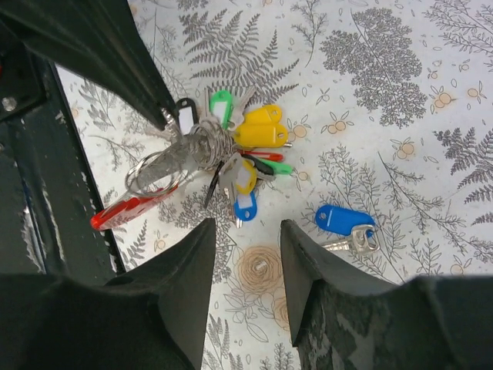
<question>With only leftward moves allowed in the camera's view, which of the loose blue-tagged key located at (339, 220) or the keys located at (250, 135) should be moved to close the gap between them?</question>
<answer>the loose blue-tagged key</answer>
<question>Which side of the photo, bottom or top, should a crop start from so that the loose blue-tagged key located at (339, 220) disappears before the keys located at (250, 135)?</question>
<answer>bottom</answer>
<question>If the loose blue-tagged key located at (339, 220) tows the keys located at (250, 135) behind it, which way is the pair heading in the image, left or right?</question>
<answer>right</answer>
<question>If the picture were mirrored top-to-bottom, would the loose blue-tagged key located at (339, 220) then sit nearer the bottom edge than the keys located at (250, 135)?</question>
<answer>no</answer>
